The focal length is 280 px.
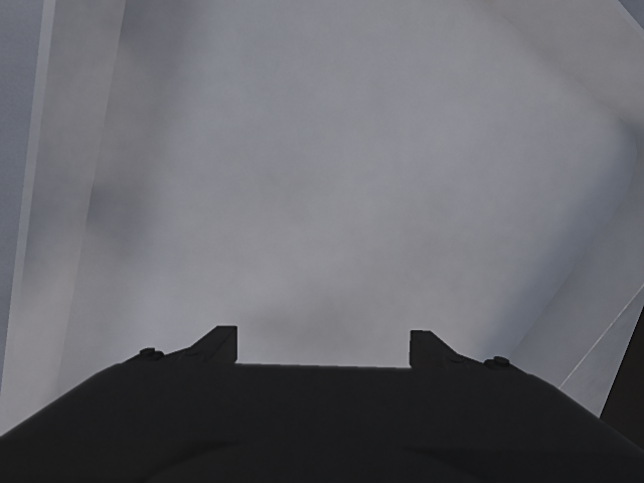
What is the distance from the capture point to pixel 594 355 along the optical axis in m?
0.28

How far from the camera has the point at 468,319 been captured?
0.21m

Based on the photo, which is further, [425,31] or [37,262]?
[425,31]

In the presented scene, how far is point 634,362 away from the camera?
0.50 meters

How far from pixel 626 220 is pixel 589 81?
0.356 feet

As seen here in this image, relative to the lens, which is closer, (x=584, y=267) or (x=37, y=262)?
(x=37, y=262)

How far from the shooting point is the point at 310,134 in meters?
0.13

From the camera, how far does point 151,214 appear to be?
12.8cm

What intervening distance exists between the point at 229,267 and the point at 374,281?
0.283 feet

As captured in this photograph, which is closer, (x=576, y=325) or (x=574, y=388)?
(x=576, y=325)

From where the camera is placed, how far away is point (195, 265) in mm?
141

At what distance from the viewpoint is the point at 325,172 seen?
0.14 m

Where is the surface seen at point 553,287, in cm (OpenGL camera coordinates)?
(18.1, -3.6, -21.6)

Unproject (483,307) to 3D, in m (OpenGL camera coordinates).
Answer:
(0.120, -0.049, -0.206)

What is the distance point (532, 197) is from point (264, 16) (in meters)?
0.18

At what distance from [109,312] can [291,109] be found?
13.4 centimetres

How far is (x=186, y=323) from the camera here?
152 mm

